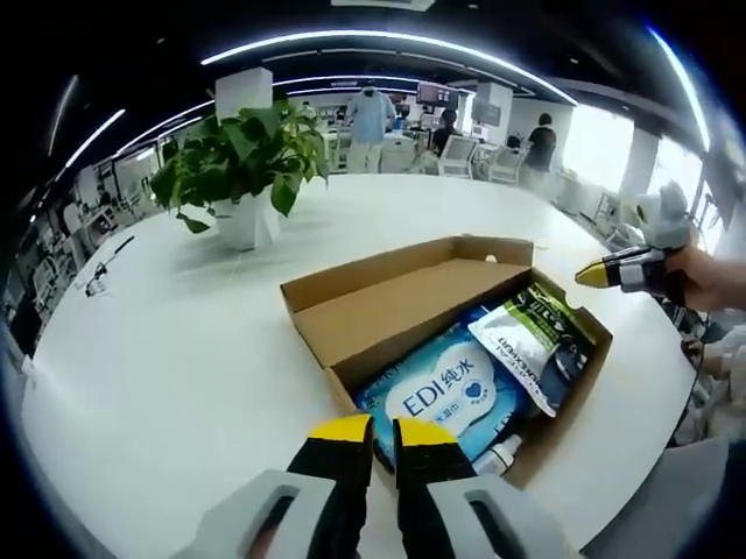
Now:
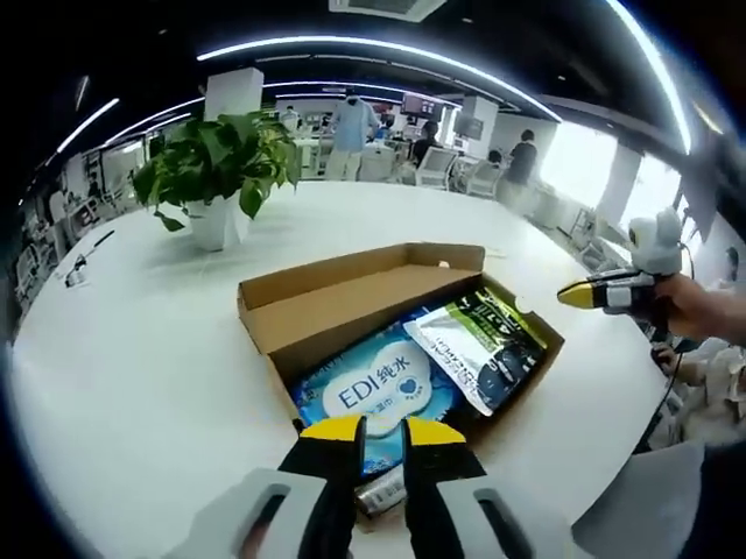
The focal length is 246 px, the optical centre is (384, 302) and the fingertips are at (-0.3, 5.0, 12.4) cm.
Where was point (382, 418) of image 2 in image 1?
[450, 425]
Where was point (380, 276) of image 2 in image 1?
[426, 272]
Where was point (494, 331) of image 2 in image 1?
[550, 329]
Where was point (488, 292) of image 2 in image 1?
[539, 288]
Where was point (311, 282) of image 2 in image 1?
[357, 281]
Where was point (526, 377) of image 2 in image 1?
[580, 375]
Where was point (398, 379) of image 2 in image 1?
[462, 382]
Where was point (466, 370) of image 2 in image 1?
[530, 371]
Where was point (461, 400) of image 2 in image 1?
[524, 401]
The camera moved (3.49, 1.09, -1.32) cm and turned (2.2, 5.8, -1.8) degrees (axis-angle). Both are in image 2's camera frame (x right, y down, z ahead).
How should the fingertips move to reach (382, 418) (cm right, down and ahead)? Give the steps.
Same point in image 1: (450, 425)
Lens distortion: too large to triangulate
Estimated depth ≈ 20.0 cm
Right of the camera ≈ -0.1 cm
Down from the camera ≈ 10.2 cm
Offset = (right, down, depth) - fingertips = (-0.1, 10.2, 20.0) - (-0.3, 5.0, 12.4) = (0.2, 5.2, 7.6) cm
Between the fingers? no
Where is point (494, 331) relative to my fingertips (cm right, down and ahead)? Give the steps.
Same point in image 1: (550, 329)
Lens distortion: too large to triangulate
Estimated depth ≈ 25.6 cm
Right of the camera ≈ 12.4 cm
Down from the camera ≈ 3.2 cm
Offset = (right, down, depth) - fingertips = (12.4, 3.2, 25.6) - (-0.3, 5.0, 12.4) = (12.7, -1.8, 13.2) cm
Between the fingers? no
